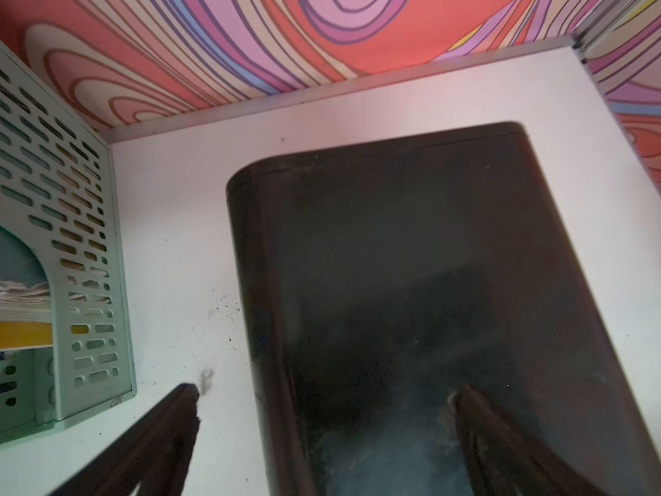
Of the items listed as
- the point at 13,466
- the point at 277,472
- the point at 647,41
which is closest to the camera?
the point at 277,472

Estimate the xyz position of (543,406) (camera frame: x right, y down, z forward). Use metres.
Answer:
(0.100, 0.069, 0.133)

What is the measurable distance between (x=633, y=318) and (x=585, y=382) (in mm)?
333

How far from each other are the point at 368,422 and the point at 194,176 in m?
0.306

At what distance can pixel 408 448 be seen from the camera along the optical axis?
0.400 feet

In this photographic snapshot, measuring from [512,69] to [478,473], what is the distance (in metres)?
0.525

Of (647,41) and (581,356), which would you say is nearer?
(581,356)

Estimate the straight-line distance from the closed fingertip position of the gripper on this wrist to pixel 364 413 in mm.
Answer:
37

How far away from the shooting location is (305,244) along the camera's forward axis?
13.6 cm

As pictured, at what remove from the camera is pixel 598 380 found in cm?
14.0

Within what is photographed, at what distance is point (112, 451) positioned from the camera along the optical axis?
0.065m

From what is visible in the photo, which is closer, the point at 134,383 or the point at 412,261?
the point at 412,261

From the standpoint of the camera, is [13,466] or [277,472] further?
[13,466]

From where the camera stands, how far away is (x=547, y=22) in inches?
17.59

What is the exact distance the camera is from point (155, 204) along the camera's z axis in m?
0.307

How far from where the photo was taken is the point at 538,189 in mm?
161

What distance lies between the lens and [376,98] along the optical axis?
0.382m

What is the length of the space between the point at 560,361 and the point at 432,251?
3.12 inches

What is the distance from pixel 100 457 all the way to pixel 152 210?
0.295 m

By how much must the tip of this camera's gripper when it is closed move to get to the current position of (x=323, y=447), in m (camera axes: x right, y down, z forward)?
(-0.001, 0.030, 0.023)

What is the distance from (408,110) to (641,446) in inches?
14.41

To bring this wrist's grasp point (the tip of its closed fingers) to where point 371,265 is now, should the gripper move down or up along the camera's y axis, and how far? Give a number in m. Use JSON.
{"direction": "up", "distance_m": 0.041}

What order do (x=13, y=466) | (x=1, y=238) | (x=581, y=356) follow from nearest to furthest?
(x=581, y=356) → (x=1, y=238) → (x=13, y=466)

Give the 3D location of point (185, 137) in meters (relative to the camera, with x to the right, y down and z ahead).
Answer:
(-0.177, -0.126, 0.331)

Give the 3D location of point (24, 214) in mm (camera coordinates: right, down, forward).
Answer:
(-207, -21, 183)

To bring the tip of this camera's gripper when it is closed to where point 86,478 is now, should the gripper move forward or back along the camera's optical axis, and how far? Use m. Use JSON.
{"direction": "back", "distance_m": 0.038}

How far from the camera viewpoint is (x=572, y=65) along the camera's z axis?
17.63 inches
